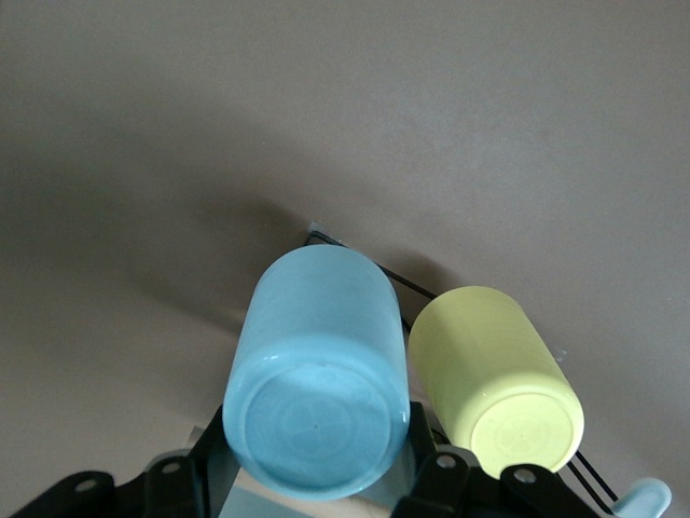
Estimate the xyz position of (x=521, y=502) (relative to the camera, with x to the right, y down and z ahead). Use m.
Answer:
(0.040, 0.055, 0.096)

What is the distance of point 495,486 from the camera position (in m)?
0.109

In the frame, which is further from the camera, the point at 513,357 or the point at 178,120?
the point at 178,120

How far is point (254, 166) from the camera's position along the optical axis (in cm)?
29.9

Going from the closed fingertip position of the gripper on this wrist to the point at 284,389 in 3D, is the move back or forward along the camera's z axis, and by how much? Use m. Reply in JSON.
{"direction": "back", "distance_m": 0.043}

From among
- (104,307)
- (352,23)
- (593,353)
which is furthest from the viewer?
(593,353)

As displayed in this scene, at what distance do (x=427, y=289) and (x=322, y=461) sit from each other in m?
0.221

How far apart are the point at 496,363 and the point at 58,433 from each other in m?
0.368

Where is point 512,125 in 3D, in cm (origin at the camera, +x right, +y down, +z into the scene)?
(11.8, -9.9, 29.8)

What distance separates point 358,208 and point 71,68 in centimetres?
21.4

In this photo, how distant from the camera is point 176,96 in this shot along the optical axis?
28.3 centimetres

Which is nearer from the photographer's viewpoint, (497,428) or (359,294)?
(359,294)

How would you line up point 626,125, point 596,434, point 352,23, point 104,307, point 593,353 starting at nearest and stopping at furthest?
1. point 352,23
2. point 626,125
3. point 104,307
4. point 593,353
5. point 596,434

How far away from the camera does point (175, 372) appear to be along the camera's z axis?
343 mm

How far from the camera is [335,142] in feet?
0.973

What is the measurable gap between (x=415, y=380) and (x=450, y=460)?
0.669 feet

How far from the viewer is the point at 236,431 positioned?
4.92 inches

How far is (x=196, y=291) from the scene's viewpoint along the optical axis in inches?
12.76

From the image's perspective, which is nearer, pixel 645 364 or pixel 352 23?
pixel 352 23

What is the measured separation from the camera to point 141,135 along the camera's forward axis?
11.40 inches

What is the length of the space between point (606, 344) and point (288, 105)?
323mm

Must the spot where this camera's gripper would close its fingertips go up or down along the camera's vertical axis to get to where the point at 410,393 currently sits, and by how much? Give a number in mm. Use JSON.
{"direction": "down", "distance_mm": 37}

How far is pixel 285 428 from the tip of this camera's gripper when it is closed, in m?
0.043

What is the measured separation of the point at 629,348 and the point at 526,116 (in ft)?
0.715

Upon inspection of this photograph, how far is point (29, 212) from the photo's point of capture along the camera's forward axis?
0.989 feet

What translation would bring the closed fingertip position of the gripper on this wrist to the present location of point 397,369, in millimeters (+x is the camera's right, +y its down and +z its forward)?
(26, -29, -32)

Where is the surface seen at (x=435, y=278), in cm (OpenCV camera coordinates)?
(6.8, 1.2, 33.0)
